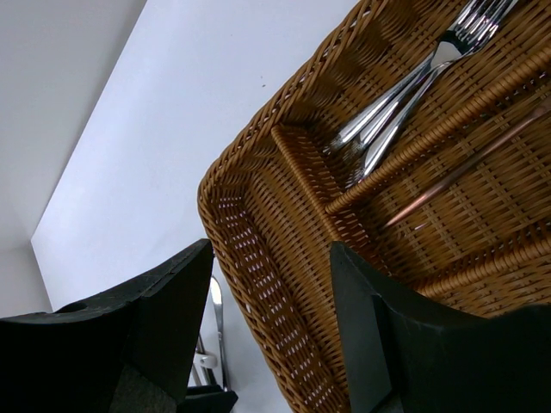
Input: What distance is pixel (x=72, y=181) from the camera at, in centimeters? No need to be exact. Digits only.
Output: 68
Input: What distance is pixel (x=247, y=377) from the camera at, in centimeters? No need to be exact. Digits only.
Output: 42
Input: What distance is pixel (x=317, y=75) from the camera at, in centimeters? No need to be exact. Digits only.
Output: 26
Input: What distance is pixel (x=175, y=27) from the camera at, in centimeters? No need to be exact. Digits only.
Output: 44
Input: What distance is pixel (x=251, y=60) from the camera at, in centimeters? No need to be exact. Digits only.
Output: 37
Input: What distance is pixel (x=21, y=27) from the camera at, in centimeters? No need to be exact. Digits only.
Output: 44
